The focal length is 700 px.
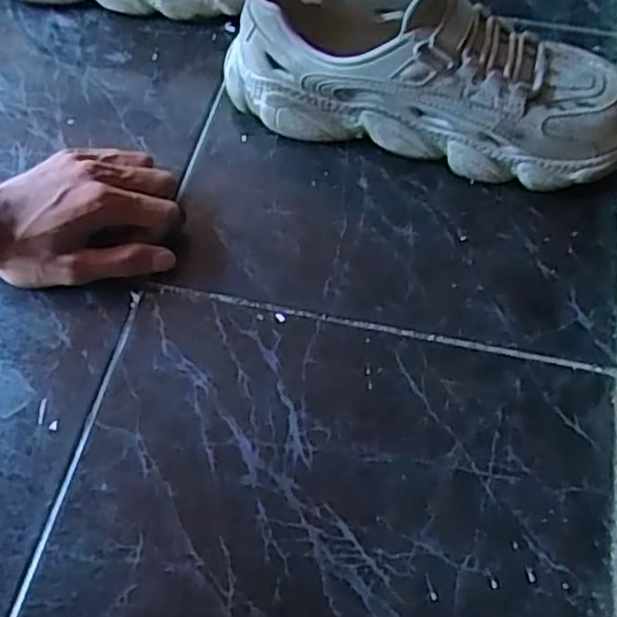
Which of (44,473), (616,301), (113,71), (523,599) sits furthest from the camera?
(113,71)

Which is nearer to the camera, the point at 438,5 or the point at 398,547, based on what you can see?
the point at 398,547

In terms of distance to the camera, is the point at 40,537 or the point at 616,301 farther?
the point at 616,301

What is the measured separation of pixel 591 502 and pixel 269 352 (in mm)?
201

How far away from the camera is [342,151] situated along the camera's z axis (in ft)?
1.663

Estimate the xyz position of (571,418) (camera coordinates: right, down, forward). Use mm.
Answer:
(152, 64, 406)

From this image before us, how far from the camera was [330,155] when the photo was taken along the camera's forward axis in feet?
1.656

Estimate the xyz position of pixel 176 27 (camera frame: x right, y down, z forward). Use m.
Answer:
(-0.109, -0.233, 0.576)

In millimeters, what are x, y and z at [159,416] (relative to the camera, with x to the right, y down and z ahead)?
(-88, 63, 413)

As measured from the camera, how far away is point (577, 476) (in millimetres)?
390

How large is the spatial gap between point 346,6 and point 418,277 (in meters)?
0.204

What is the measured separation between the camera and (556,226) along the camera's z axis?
0.471 metres

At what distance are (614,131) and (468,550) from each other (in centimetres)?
27.6

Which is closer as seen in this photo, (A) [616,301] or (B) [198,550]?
(B) [198,550]

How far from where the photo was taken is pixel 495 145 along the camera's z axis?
1.516 ft

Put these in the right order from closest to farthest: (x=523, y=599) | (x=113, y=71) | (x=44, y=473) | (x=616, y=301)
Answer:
1. (x=523, y=599)
2. (x=44, y=473)
3. (x=616, y=301)
4. (x=113, y=71)

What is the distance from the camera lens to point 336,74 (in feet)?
1.501

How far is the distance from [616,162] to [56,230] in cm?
36.3

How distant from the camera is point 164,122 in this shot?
535 millimetres

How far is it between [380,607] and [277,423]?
11.3 centimetres

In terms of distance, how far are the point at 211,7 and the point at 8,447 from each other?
376mm

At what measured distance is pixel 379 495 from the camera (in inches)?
15.28

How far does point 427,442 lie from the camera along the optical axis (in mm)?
403
